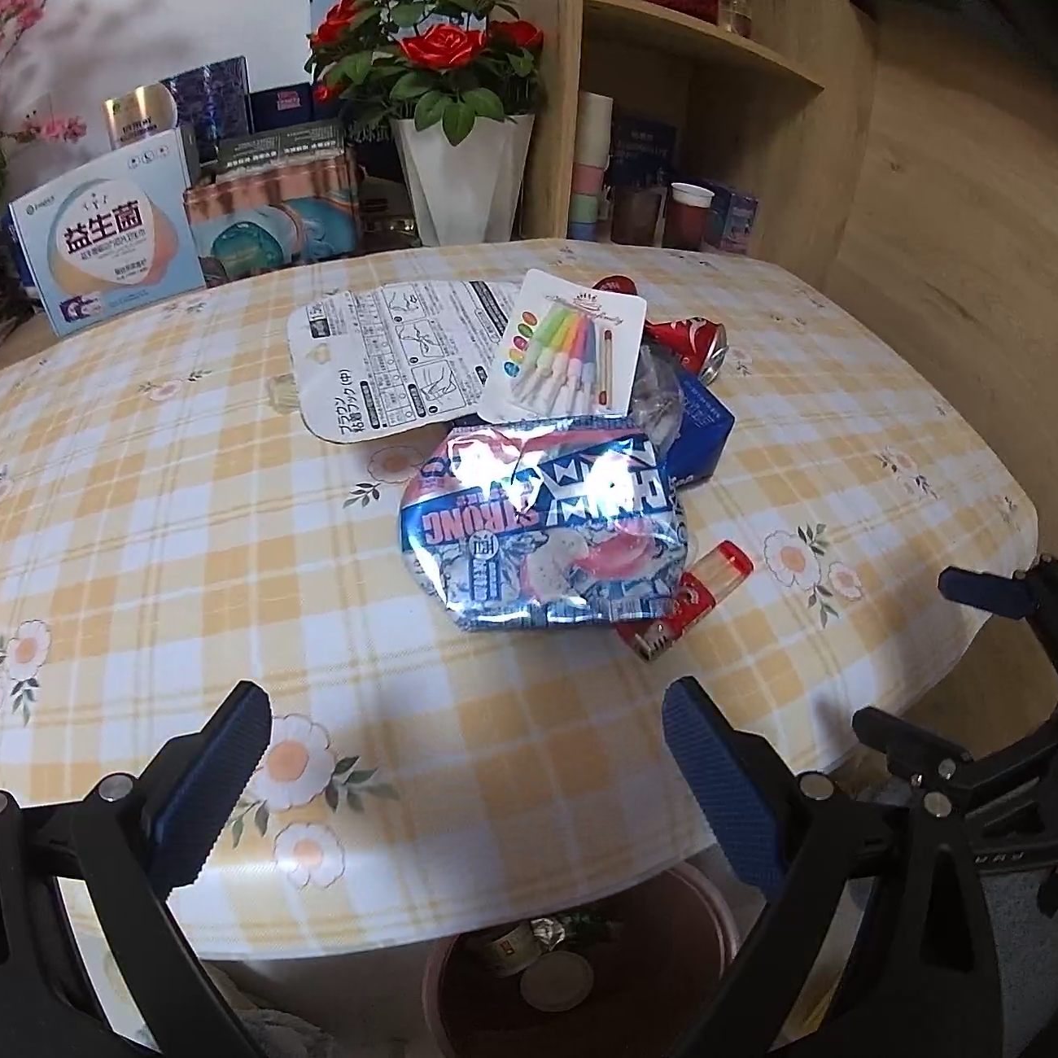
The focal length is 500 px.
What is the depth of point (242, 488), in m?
0.264
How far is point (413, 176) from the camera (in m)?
0.491
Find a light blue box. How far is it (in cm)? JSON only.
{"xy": [106, 240], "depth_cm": 44.2}
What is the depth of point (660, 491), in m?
0.202
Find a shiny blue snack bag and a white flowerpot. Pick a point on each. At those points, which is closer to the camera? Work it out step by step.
Shiny blue snack bag: at (526, 523), depth ≈ 20.8 cm
White flowerpot: at (463, 189), depth ≈ 48.7 cm
Depths: 20.8 < 48.7
Closer: shiny blue snack bag
